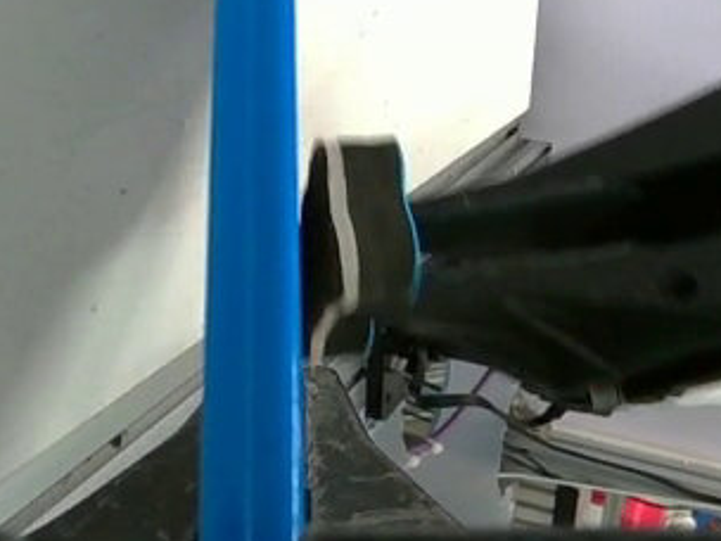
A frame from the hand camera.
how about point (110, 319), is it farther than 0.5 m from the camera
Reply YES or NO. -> NO.
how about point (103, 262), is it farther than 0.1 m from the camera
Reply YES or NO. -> YES.
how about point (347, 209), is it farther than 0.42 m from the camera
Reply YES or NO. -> NO.
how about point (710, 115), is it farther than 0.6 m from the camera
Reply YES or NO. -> NO.
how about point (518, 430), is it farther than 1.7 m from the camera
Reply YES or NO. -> NO.
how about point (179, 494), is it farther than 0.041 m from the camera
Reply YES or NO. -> YES.
